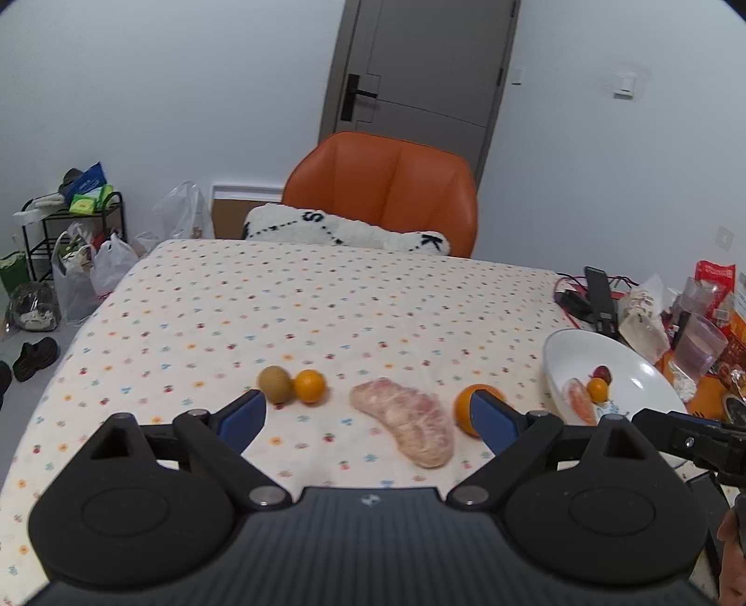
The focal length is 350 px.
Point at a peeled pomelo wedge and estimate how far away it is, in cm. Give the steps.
Position in the image: (407, 422)
Edge pixels: (391, 434), (430, 394)
Apparent size = sqrt((430 - 391)**2 + (434 - 394)**2) = 56 px
True size ~ 4.1 cm
Distance = focal length * true size / apparent size = 350 * 4.1 / 56 = 25.6 cm
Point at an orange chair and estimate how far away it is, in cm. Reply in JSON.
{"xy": [386, 196], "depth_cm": 83.7}
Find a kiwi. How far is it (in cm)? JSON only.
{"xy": [274, 382], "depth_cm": 24.0}
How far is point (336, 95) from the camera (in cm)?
137.0
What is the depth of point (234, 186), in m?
1.511
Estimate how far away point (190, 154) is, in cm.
137.8
